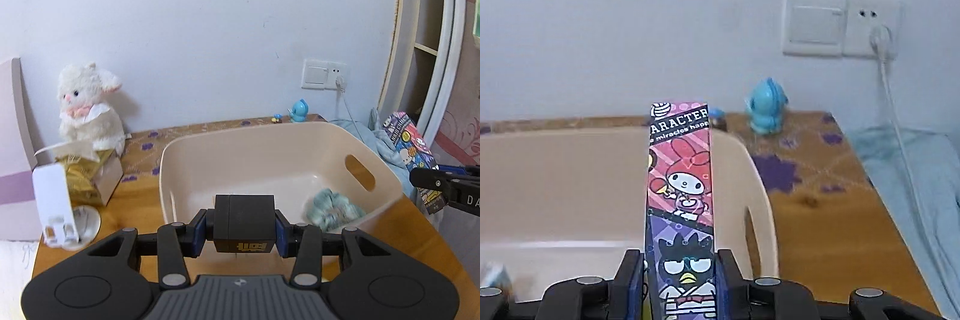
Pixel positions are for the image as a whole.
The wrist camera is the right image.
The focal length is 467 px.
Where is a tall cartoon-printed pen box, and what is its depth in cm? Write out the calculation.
Pixel: (682, 210)
Opposite edges: (645, 243), (714, 245)
Span in the image = sqrt((714 - 645)^2 + (245 - 243)^2) = 69 px
True span: about 2.0 cm
Distance from the camera = focal length * true span / span in the image = 467 * 2.0 / 69 = 13.5 cm
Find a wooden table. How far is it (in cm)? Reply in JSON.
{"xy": [832, 216], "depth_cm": 45.7}
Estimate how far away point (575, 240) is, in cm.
42.4
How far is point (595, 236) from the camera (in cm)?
42.3
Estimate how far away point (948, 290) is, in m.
0.445
